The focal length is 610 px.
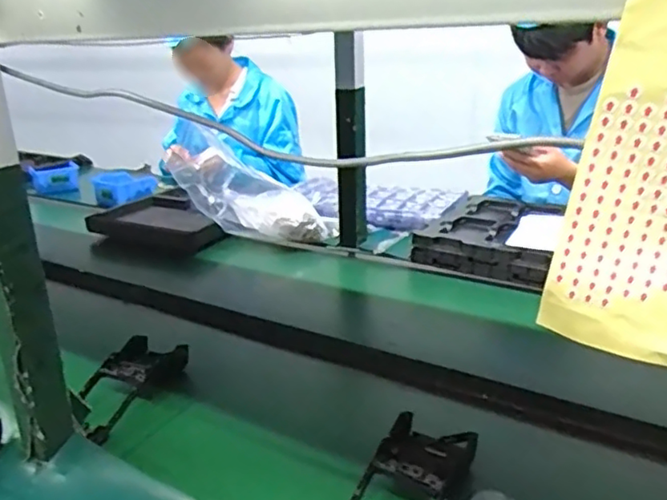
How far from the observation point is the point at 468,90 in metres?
1.997

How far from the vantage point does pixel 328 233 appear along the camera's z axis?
3.987 ft

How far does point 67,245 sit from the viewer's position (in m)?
1.314

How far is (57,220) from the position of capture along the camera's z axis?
137.6 centimetres

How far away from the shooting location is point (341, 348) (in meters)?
0.832

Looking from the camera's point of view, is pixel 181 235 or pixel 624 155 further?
pixel 181 235

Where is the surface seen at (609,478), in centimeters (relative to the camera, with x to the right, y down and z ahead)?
(27.8, 23.1, 63.4)

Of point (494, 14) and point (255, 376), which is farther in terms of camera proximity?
point (255, 376)

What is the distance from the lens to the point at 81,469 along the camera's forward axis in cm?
59.2

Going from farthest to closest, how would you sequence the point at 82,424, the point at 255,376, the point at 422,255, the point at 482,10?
1. the point at 422,255
2. the point at 255,376
3. the point at 82,424
4. the point at 482,10

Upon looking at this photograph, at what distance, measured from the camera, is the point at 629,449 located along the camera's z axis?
0.631 meters

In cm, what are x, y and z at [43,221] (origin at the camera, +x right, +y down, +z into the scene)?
(-68.9, -6.8, 139.8)

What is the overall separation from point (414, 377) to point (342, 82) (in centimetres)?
53.0

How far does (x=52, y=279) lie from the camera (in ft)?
3.645

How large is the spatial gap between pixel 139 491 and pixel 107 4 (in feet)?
1.396

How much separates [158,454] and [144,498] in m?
0.124

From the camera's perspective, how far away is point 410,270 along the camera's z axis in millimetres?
1105

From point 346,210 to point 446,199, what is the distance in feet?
1.032

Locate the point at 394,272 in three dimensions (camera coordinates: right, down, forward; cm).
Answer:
(11.3, 4.1, 113.4)

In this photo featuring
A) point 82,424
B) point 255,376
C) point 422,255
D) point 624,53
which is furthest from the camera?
point 422,255

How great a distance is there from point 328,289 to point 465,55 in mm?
1112

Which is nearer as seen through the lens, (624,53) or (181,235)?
(624,53)

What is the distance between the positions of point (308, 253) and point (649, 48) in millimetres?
961
